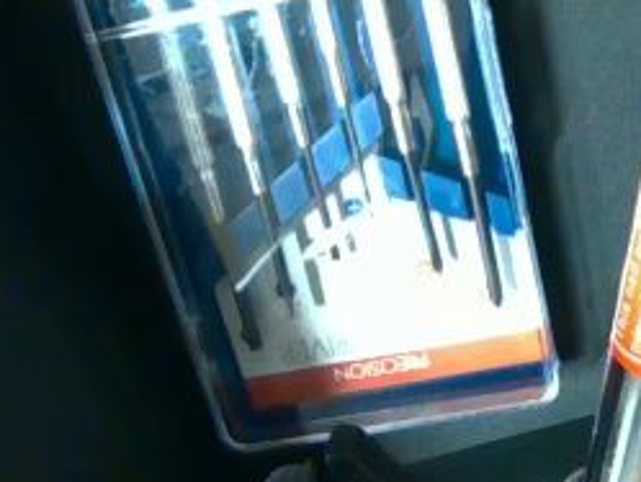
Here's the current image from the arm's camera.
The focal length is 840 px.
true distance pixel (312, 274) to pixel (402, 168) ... 2.9 cm
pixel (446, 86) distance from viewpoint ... 15.4 cm
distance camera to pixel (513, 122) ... 15.8 cm
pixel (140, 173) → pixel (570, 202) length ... 8.4 cm
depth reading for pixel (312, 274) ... 17.3 cm
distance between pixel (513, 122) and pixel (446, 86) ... 1.5 cm
